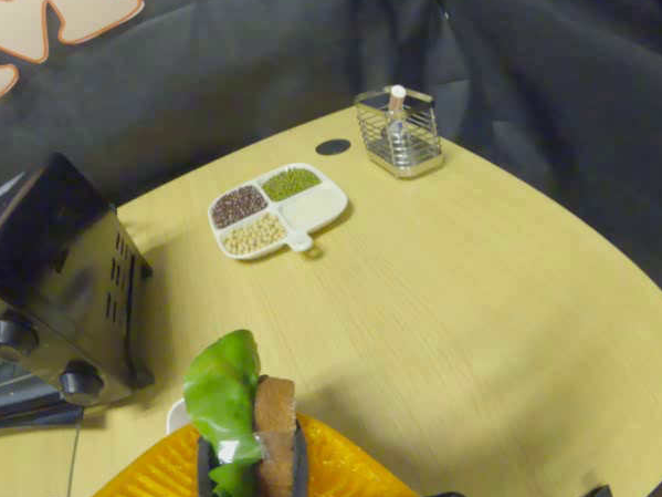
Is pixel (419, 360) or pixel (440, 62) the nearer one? Pixel (419, 360).
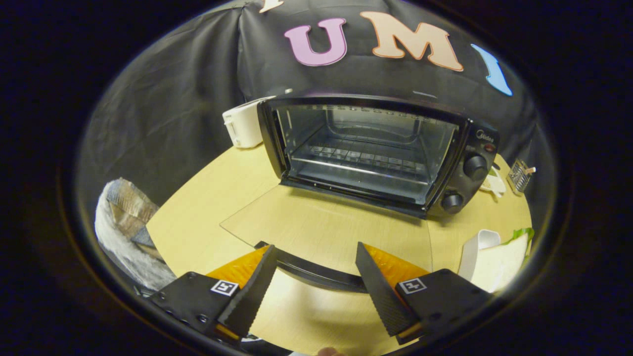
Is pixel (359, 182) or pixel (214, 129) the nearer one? Pixel (359, 182).
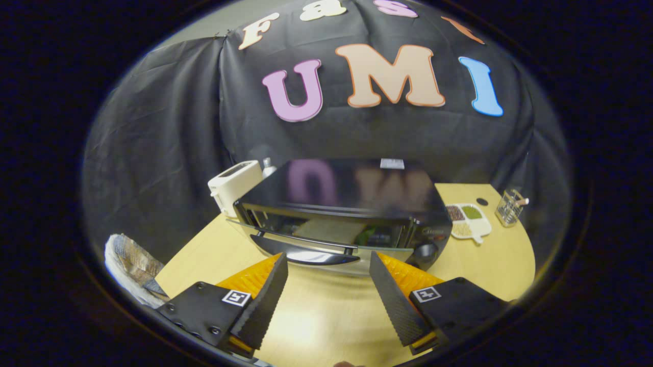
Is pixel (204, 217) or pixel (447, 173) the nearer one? Pixel (447, 173).
